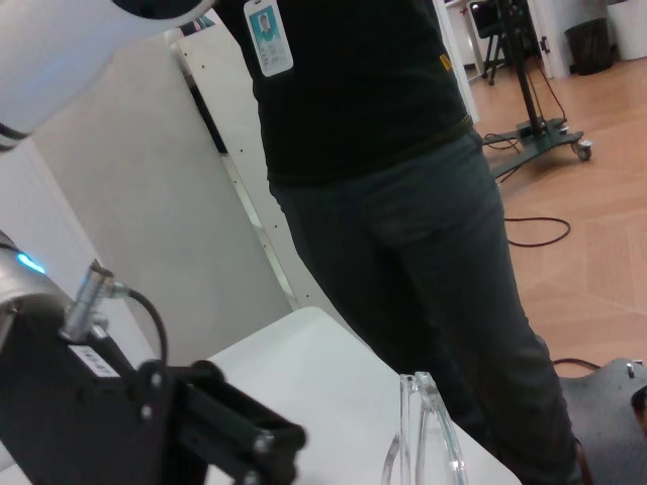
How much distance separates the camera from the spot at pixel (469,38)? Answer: roughly 464.0 cm
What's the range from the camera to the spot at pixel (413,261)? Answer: roughly 91.4 cm
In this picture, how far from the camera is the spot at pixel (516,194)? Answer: roughly 271.1 cm
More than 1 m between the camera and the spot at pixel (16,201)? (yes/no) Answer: no
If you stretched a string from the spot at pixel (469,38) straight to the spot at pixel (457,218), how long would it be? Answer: roughly 417.8 cm
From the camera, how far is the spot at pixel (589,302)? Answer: roughly 178.4 cm
